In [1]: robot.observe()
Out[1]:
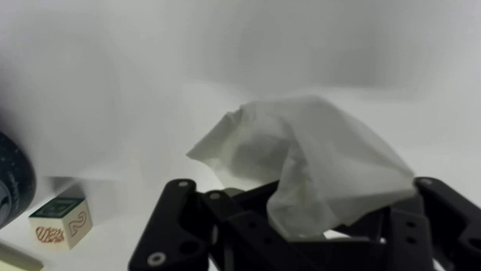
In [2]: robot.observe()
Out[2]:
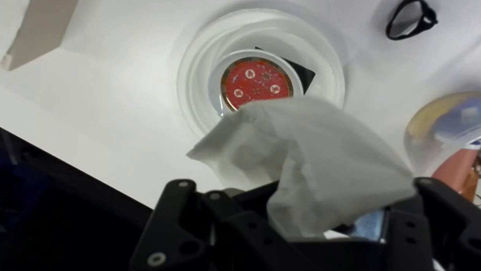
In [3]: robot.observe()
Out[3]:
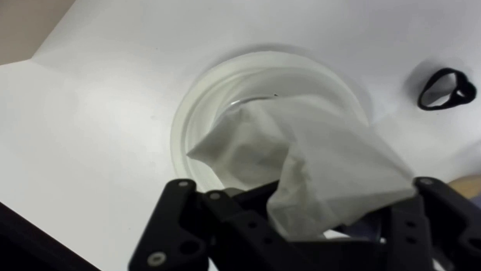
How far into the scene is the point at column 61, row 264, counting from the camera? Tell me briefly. That's 131.5 centimeters.
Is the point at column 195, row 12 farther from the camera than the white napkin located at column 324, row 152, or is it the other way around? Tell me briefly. My answer is the point at column 195, row 12.
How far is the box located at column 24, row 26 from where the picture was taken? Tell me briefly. Looks like 17.4 centimeters.
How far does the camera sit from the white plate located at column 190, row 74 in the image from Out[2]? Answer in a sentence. The camera is 26.7 centimeters from the white plate located at column 190, row 74 in the image from Out[2].
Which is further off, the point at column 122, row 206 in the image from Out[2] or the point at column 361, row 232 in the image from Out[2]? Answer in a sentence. The point at column 122, row 206 in the image from Out[2] sits farther back.
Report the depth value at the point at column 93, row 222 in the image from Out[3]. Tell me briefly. About 27.2 centimeters.
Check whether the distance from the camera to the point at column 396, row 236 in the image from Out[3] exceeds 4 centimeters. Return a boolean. true
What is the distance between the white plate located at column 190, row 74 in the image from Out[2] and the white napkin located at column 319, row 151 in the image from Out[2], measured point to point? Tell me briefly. Just about 17.3 centimeters.
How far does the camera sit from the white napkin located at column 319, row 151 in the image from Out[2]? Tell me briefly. 13.0 centimeters.
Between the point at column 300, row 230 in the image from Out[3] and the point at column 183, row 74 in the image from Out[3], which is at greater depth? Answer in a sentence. The point at column 183, row 74 in the image from Out[3] lies farther out.
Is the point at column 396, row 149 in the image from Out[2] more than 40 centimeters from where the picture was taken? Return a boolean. false
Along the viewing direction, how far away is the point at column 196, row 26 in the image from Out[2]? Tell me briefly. 24.4 centimeters from the camera.
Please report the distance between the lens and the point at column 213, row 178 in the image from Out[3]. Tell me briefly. About 24.5 centimeters from the camera.
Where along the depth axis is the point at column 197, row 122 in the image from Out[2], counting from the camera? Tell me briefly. It's roughly 29.7 centimeters from the lens.
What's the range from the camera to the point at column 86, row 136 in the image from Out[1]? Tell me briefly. 22.7 centimeters.
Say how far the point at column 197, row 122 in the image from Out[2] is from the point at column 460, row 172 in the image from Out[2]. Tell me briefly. It's about 22.9 centimeters.
